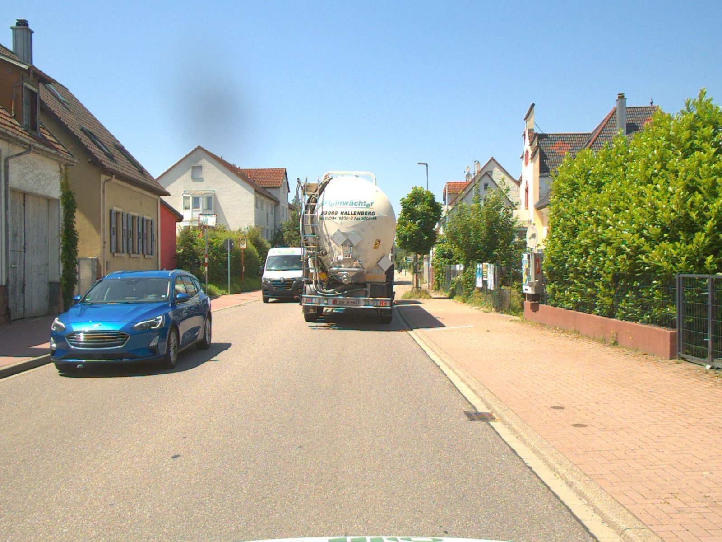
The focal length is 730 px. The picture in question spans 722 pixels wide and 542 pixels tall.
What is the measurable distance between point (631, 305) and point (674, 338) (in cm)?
197

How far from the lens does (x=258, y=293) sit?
40.8 m

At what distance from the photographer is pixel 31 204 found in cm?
2064

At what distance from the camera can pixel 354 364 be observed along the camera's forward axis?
11.8m

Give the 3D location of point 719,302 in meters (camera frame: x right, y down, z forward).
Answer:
(5.62, 0.47, 11.54)

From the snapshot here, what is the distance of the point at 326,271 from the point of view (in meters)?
18.6

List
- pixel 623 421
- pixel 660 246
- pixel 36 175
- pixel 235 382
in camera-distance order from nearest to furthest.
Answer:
pixel 623 421 < pixel 235 382 < pixel 660 246 < pixel 36 175

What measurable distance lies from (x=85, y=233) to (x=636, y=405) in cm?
2217

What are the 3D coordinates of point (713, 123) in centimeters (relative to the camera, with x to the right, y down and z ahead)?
(601, -239, 1254)

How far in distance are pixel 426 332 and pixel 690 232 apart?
289 inches

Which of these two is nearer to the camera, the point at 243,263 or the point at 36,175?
the point at 36,175

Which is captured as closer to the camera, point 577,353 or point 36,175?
point 577,353

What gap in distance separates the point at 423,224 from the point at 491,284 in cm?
922

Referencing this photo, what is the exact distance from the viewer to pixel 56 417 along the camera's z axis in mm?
7728

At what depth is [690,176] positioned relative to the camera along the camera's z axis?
1164 centimetres

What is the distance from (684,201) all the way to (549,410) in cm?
540

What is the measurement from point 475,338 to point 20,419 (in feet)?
33.6

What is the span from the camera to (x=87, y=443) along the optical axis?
6.46 m

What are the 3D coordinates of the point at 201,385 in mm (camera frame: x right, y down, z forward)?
(-2095, 1427, 9565)

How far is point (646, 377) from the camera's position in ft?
32.2

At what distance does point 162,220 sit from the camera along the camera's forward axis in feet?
119

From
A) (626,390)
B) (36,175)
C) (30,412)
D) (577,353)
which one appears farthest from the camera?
(36,175)
